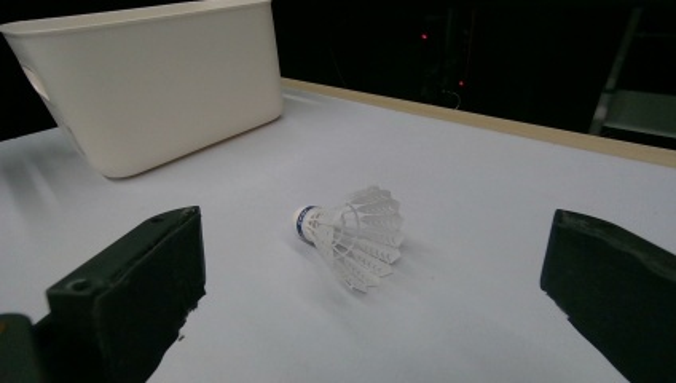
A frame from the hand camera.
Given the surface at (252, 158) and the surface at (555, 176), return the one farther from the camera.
the surface at (252, 158)

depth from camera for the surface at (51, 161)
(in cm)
about 42.6 centimeters

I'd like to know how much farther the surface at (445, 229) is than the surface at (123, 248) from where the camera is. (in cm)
about 19.6 centimeters

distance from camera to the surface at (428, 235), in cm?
about 26.1 centimeters

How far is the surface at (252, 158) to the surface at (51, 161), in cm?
about 26.1 centimeters

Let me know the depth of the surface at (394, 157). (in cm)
about 37.0 centimeters

